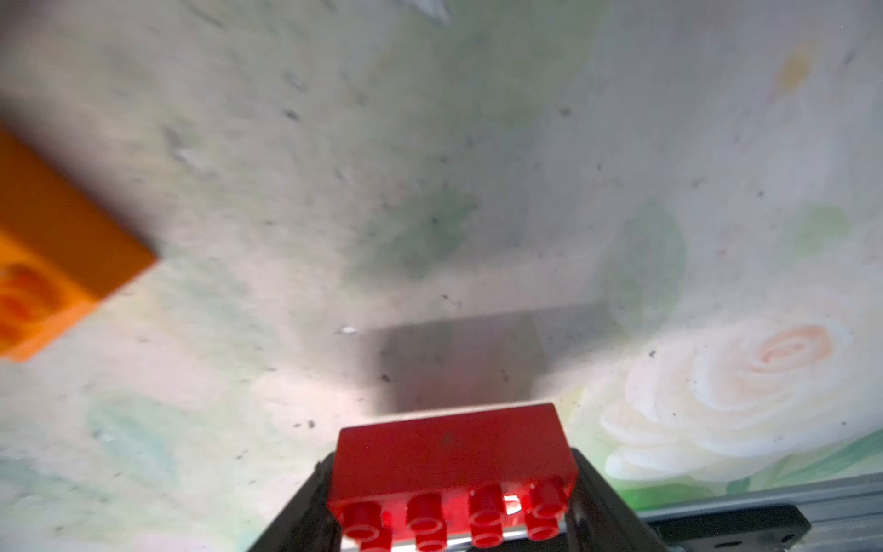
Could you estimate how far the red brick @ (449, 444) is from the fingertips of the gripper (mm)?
19 mm.
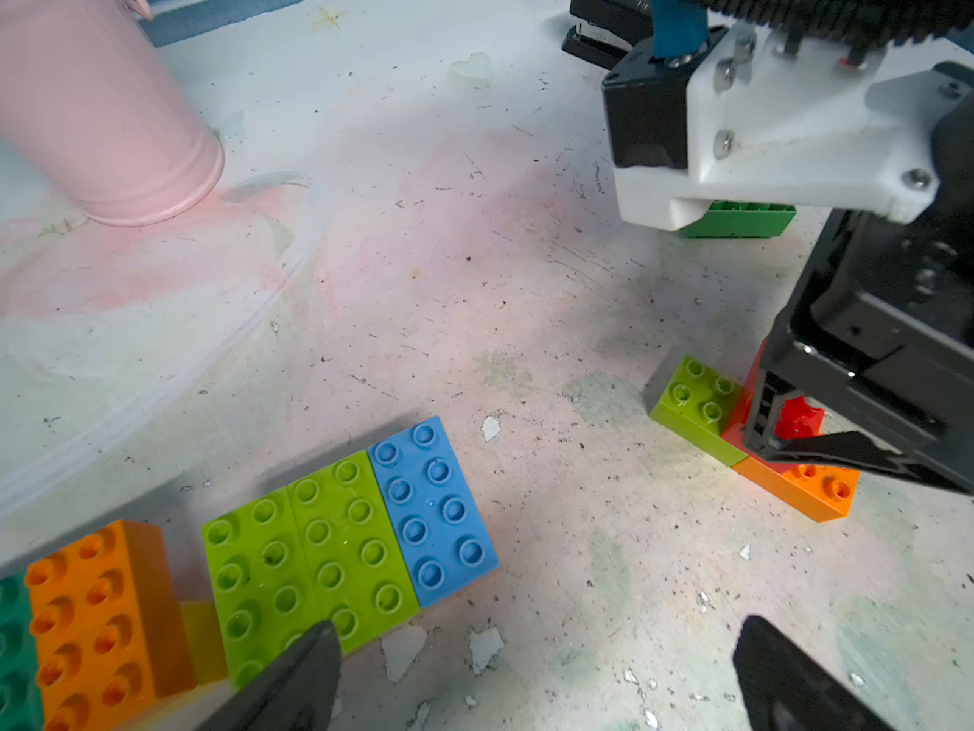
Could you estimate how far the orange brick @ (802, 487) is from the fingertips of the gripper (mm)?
153 mm.
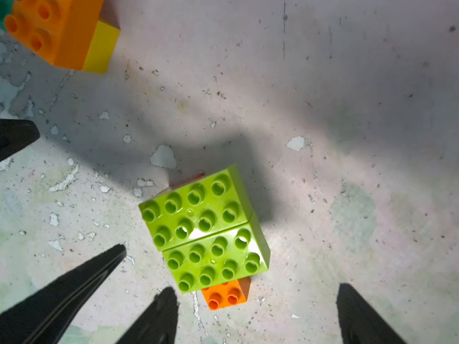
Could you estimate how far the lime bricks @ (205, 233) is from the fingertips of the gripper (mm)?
52 mm.
